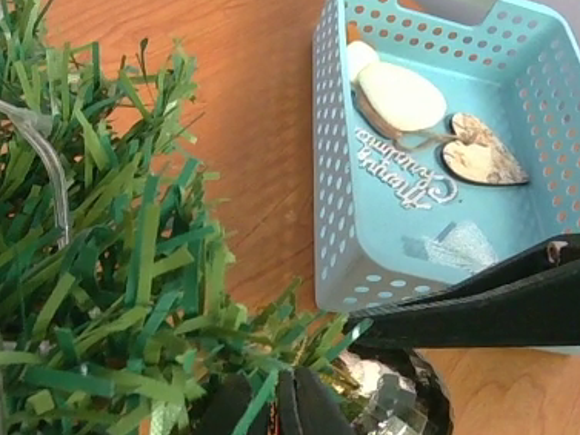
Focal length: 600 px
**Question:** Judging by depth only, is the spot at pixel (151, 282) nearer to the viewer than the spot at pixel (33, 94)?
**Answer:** yes

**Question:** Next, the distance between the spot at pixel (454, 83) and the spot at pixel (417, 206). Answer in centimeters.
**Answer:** My estimate is 16.4 cm.

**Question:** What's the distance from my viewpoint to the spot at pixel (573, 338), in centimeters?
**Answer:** Roughly 12.9 cm from the viewpoint.

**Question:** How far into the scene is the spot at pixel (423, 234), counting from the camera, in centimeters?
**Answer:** Looks like 43.4 cm.

